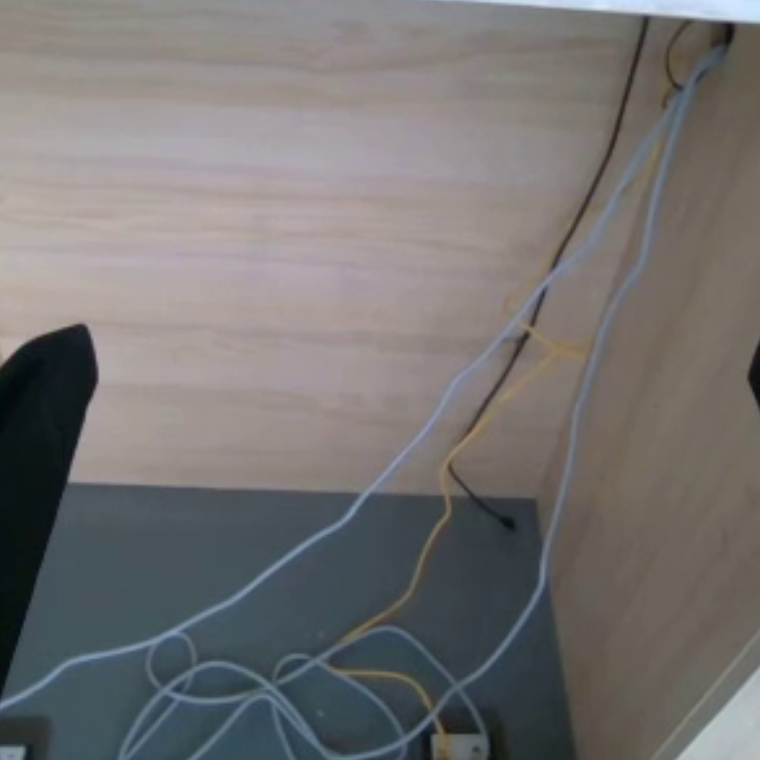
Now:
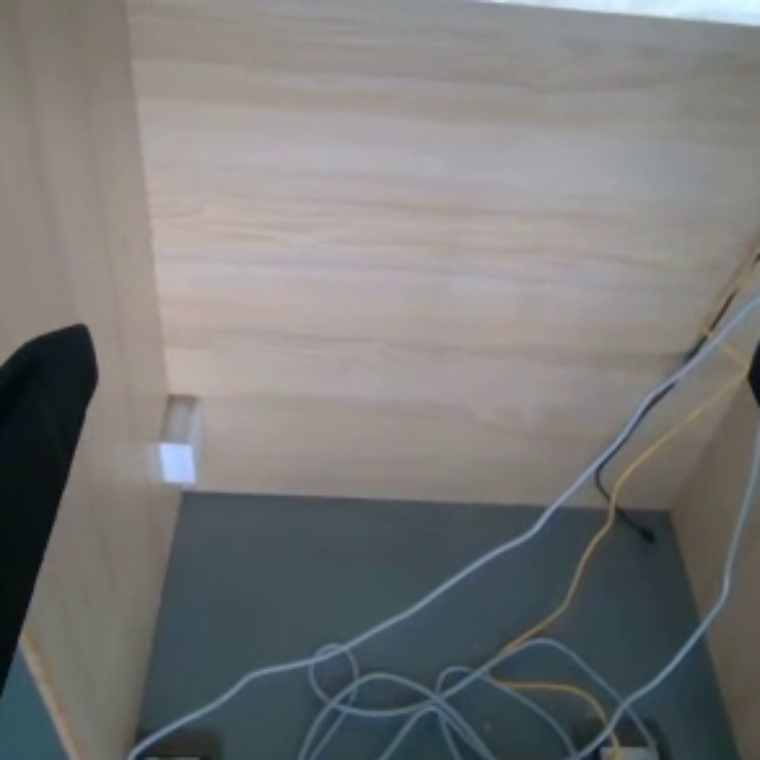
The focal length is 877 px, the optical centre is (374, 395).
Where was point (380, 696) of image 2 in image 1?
[214, 683]
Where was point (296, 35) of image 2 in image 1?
[59, 20]
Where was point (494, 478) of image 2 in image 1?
[353, 467]
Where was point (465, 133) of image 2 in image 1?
[246, 117]
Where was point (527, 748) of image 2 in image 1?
[356, 735]
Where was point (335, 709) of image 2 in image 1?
[167, 696]
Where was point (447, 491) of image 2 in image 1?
[309, 480]
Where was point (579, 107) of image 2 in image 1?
[355, 89]
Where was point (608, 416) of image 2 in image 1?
[454, 404]
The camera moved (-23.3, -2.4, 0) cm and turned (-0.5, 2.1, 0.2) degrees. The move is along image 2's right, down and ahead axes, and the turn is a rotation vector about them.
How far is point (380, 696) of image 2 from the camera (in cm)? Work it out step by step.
Match in image 1: (214, 683)
Lens distortion: small
Without the rotation = (214, 683) rotated by (0.5, -2.1, -0.2) degrees = (182, 677)
Parallax in x = 182 - 380 = -198 px
Pixels from centre = 182 - 374 = -192 px
Depth = (focal length × move right - pixels from centre × move ahead) / parallax = (877 × (-23.3) - (-192) × 0) / (-198) = (-20434.1 - 0) / (-198) = -20434.1 / (-198) = 103.2 cm
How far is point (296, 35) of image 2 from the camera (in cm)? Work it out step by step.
Match in image 1: (59, 20)
Lens distortion: small
Without the rotation = (59, 20) rotated by (0.5, -2.1, -0.2) degrees = (20, 7)
Parallax in x = 20 - 296 = -276 px
Pixels from centre = 20 - 374 = -354 px
Depth = (focal length × move right - pixels from centre × move ahead) / parallax = (877 × (-23.3) - (-354) × 0) / (-276) = (-20434.1 - 0) / (-276) = -20434.1 / (-276) = 74.0 cm
